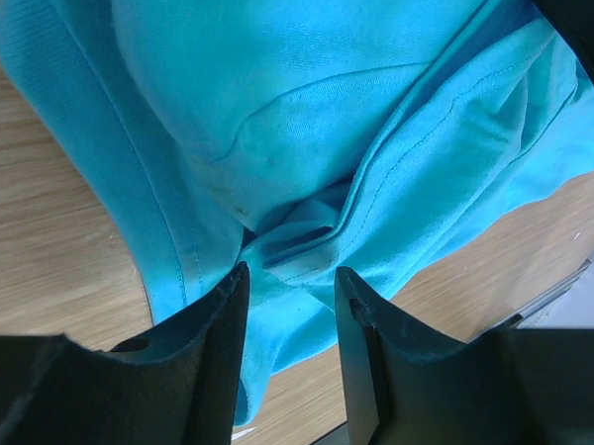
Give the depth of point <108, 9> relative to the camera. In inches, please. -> 3.3 in.
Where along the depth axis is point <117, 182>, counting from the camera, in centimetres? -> 11.4 cm.
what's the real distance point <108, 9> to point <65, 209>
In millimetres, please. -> 59 mm.
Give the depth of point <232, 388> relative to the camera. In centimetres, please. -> 10.2 cm.
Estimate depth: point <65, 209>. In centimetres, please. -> 11.5 cm.
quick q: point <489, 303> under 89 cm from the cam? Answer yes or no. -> Yes.
